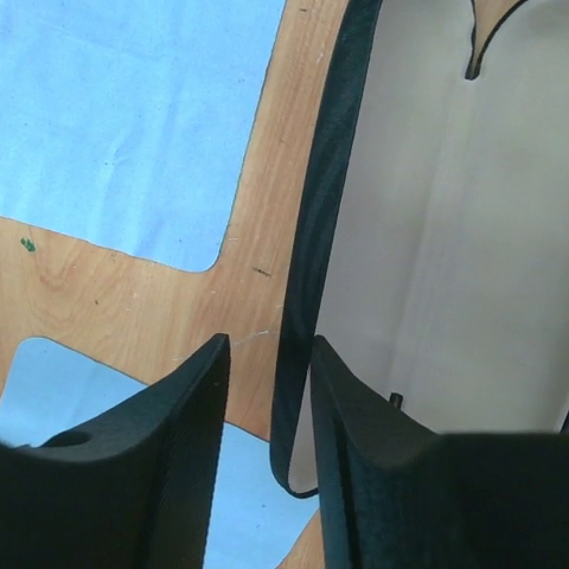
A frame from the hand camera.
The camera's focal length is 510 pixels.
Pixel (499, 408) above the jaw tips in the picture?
no

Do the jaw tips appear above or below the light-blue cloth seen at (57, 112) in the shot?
below

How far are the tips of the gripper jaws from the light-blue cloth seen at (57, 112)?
0.108 metres

